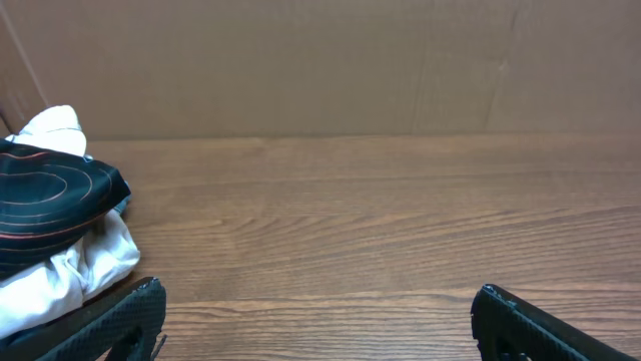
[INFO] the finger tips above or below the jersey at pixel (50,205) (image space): below
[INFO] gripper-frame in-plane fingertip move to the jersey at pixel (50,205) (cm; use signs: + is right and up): [-19.9, -4.7]
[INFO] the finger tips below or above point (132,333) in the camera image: above
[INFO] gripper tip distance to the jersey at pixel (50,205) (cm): 24.4
